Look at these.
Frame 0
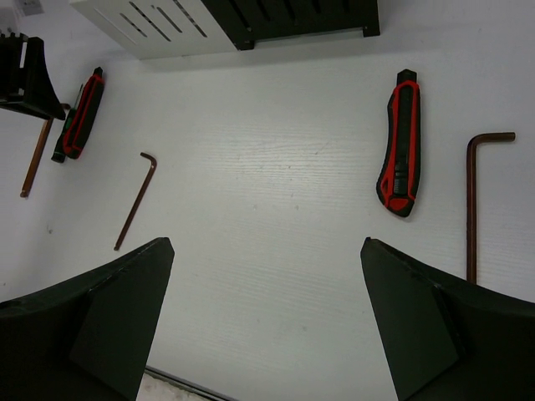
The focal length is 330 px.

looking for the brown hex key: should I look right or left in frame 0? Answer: Right.
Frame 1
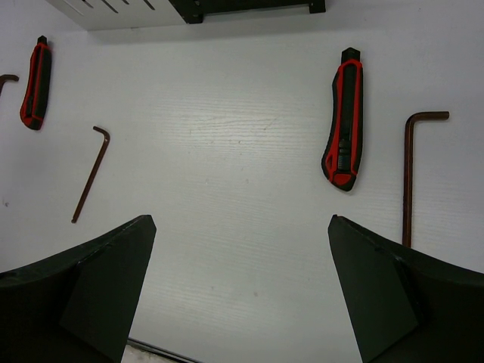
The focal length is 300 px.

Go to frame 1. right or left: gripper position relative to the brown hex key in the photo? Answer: Right.
